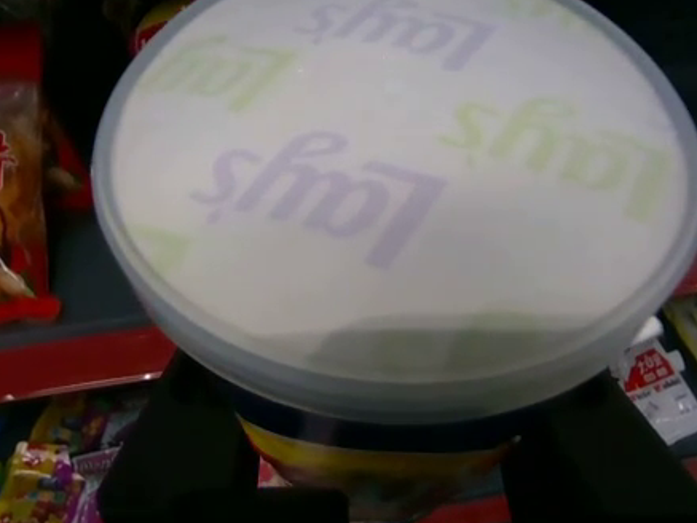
(1) What's the depth of pixel (77, 157) in this frame?
Solution: 50 centimeters or so.
(2) is pixel (118, 300) more distant from the lens than pixel (31, 461)
Answer yes or no.
Solution: No
(3) what is distance of pixel (19, 286) to the camera
Solution: That's 37 centimeters.
(4) Please report the distance between the lens and pixel (15, 219).
Solution: Estimated at 38 centimeters.
(5) Pixel (26, 334) vs pixel (51, 257), which is nearer the lens?
Solution: Closer: pixel (26, 334)
(6) distance from pixel (118, 300) to pixel (26, 334)?
Solution: Straight line: 7 centimeters.
